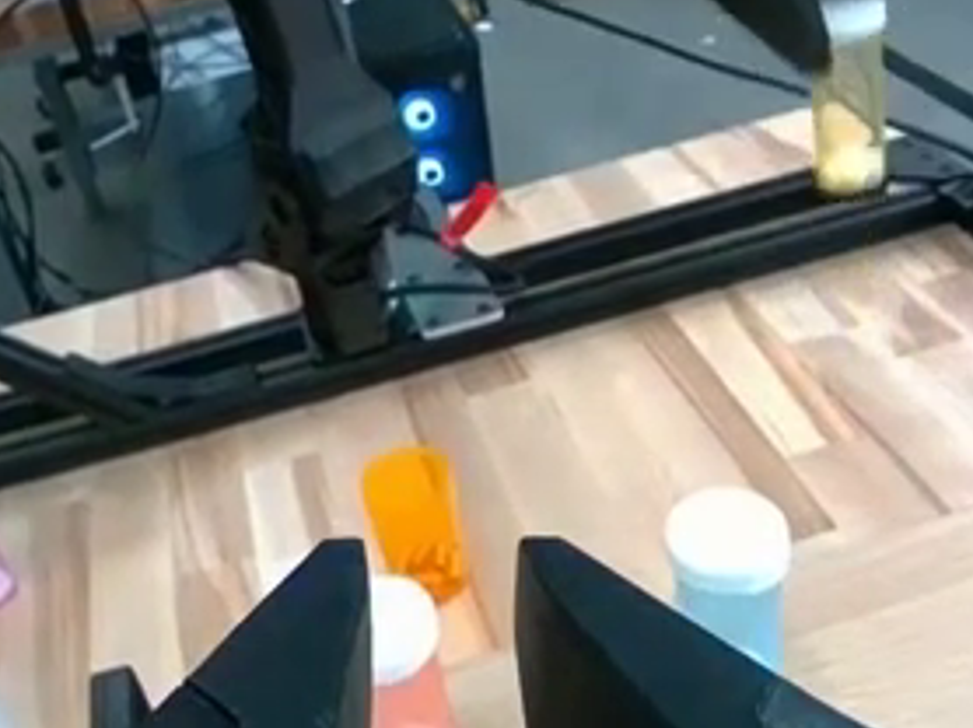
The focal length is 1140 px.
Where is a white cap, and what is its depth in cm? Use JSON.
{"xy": [726, 519], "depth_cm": 25.4}
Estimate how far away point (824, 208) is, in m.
0.700
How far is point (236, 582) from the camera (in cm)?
57.1
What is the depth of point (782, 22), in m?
0.368
